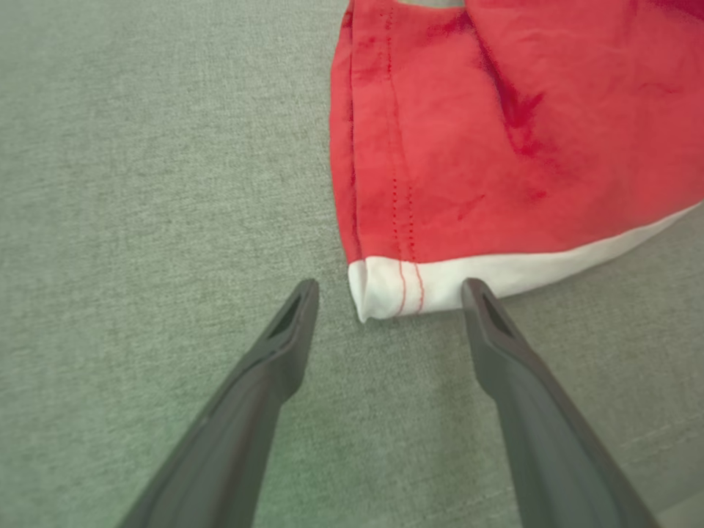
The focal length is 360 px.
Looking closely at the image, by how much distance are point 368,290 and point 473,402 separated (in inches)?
1.85

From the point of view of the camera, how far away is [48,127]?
150mm

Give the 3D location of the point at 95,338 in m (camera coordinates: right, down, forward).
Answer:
(-0.077, 0.022, 0.111)

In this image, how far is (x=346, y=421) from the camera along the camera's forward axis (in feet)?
0.332

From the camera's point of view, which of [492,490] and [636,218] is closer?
[492,490]

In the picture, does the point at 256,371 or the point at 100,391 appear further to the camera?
the point at 100,391

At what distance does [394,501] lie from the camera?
0.307 ft

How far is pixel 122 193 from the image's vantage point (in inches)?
5.26

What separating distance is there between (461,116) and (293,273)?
0.292 feet

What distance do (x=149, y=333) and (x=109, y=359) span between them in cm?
1.3

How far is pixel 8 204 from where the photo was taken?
132mm

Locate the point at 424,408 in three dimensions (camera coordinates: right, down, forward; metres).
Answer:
(0.022, 0.043, 0.102)

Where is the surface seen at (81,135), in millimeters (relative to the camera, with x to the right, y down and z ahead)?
(-106, -51, 148)

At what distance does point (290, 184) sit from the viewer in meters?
0.137

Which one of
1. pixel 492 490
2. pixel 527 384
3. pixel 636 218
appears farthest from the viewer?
pixel 636 218

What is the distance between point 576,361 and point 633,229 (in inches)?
2.19

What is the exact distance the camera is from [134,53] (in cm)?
17.7

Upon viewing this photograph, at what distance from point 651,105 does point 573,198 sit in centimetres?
7.7

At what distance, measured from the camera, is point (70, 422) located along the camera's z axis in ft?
0.331

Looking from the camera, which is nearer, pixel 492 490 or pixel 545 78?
pixel 492 490

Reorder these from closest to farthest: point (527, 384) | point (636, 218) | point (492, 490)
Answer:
point (527, 384)
point (492, 490)
point (636, 218)

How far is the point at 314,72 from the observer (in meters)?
0.169

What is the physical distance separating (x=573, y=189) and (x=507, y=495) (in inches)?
4.06
